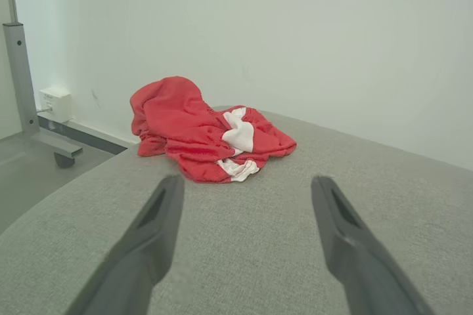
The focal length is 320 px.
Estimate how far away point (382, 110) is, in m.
0.683
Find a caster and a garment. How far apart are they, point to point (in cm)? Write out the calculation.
Caster: at (66, 161), depth ≈ 91.7 cm
Garment: at (209, 130), depth ≈ 39.0 cm
Gap across the image ≈ 46.2 cm
Depth gap = 91.7 − 39.0 = 52.7 cm
Distance = √(gap across the image² + depth gap²) = √(46.2² + 52.7²) = 70.1 cm
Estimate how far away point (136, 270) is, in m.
0.072
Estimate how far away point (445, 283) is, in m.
0.263
